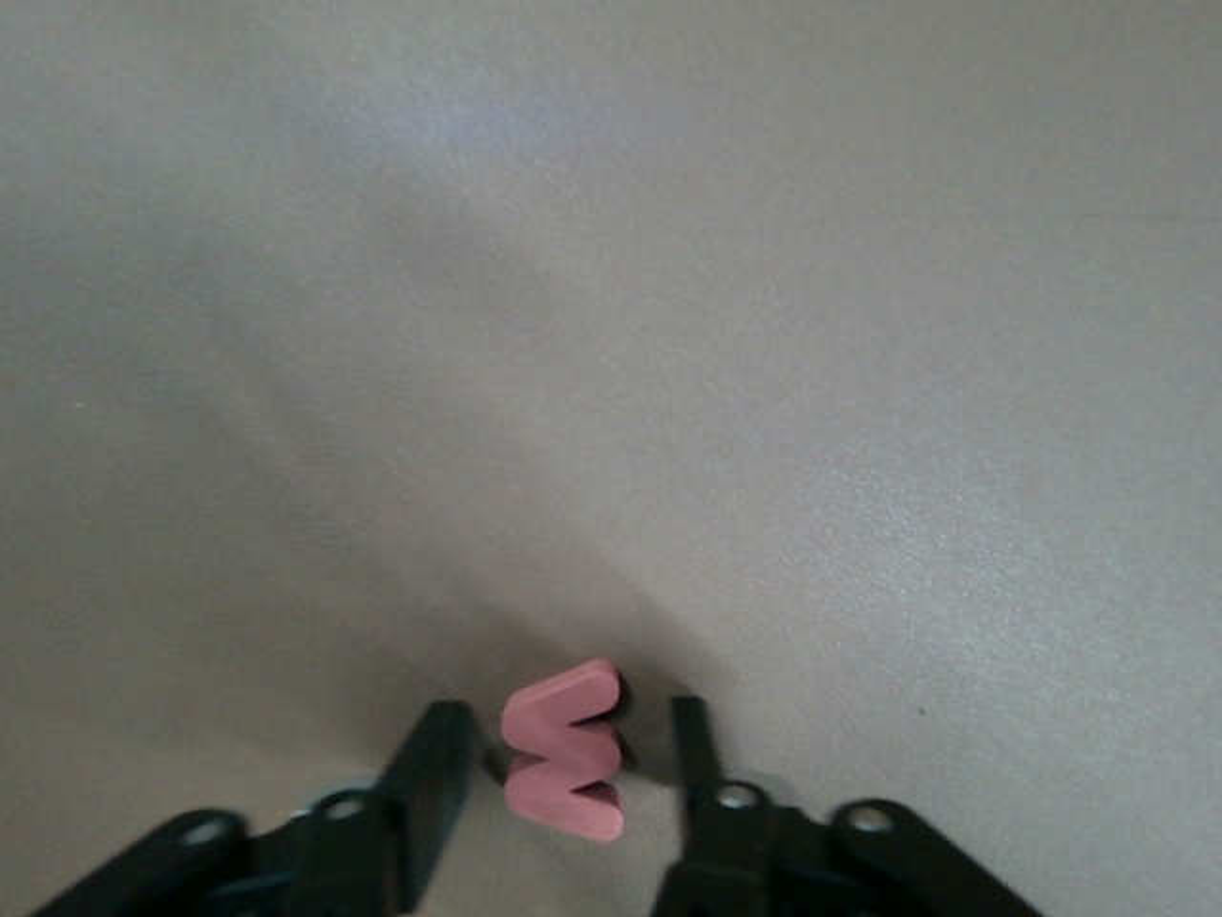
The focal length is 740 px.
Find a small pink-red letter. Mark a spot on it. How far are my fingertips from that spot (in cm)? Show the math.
Where the fingertips would meet: at (566, 730), depth: about 16.4 cm
Small pink-red letter: at (564, 751), depth: about 14.9 cm
Ahead = object depth - fingertip depth = 14.9 - 16.4 = -1.5 cm
Right of the fingertips: about 0.0 cm
Down from the fingertips: about -0.1 cm
Total distance = sqrt(ahead^2 + right^2 + down^2) = sqrt((-1.5)^2 + 0.0^2 + (-0.1)^2) = 1.5 cm
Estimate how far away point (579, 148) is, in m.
0.149
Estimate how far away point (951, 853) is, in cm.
9.9
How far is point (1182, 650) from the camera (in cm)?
15.8
